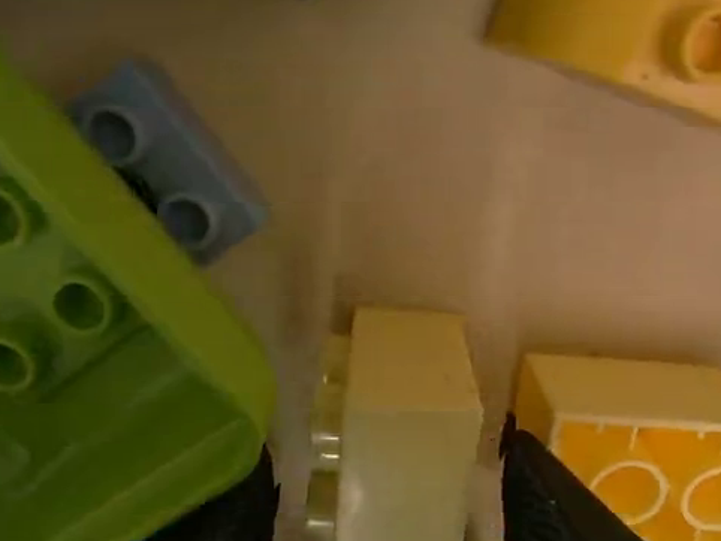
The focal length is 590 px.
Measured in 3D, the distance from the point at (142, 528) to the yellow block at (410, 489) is 4 centimeters.
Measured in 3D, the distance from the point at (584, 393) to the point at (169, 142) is 8 centimeters.
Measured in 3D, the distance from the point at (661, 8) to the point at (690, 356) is 7 centimeters.
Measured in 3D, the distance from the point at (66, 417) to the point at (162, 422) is 2 centimeters.
